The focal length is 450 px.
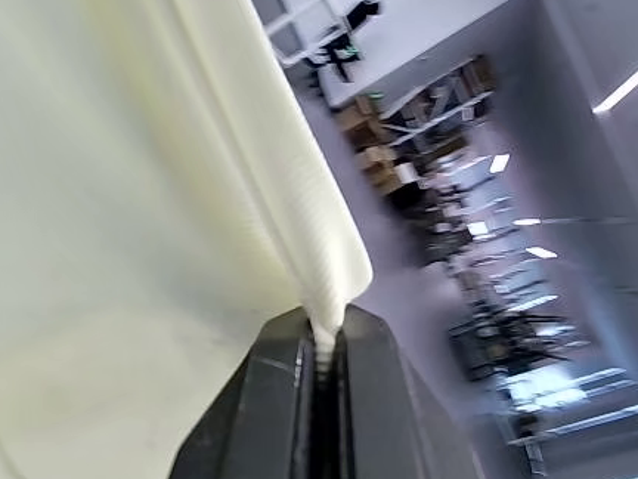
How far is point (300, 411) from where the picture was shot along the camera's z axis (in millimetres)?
63

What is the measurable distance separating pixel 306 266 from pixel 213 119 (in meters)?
0.031

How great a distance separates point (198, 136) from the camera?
0.087 metres

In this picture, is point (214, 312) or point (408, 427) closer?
point (408, 427)

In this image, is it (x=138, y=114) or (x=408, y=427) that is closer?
(x=408, y=427)

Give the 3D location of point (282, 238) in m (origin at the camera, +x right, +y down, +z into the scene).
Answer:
(-0.007, 0.000, 0.084)

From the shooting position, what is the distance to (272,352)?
0.232 ft

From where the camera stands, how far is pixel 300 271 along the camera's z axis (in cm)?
8.2

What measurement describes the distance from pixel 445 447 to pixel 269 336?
0.104 feet

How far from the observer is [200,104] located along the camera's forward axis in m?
0.084

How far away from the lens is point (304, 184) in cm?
8.3

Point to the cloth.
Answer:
(37, 201)

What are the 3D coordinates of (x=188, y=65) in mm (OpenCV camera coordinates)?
(-23, -30, 82)

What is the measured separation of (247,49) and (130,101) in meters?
0.027

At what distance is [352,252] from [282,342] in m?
0.022

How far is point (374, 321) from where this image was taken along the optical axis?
7.6 centimetres

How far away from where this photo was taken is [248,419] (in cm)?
6.0
